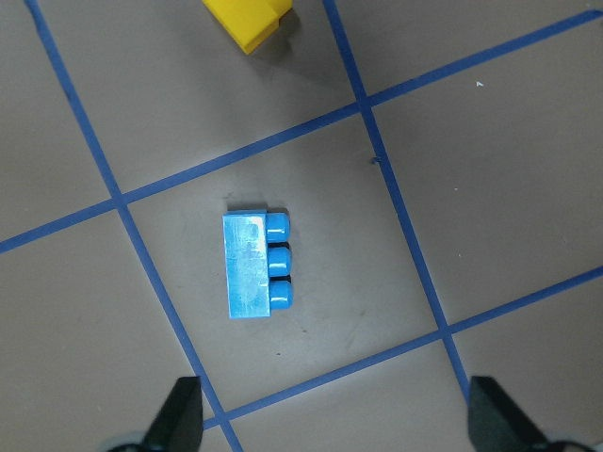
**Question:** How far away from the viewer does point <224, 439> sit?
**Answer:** 17.6 inches or so.

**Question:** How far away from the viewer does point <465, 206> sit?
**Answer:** 16.4 inches or so.

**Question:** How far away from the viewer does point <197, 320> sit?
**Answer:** 16.7 inches or so.

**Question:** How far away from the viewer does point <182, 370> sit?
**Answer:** 17.0 inches or so.

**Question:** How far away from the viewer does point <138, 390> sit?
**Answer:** 17.0 inches or so.

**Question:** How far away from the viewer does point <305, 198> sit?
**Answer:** 16.1 inches or so.

